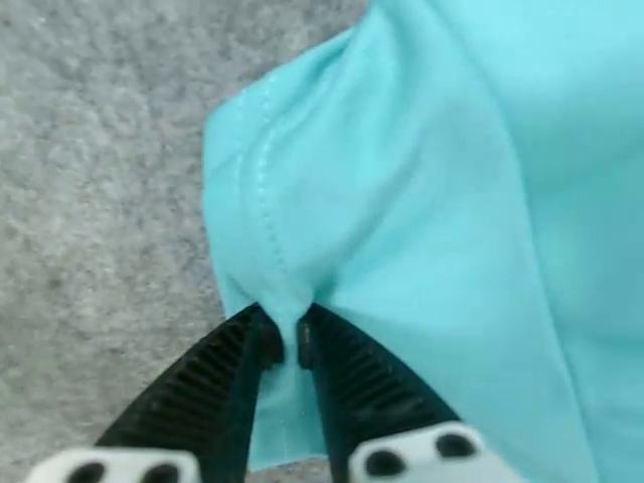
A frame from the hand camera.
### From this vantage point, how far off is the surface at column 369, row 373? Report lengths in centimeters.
~9.6 cm

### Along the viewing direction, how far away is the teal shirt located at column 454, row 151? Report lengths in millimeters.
~98 mm

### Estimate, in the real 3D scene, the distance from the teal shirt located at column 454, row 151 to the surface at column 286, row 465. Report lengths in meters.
~0.113 m

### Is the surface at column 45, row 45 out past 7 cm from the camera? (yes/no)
yes

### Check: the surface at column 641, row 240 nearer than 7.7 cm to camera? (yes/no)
no

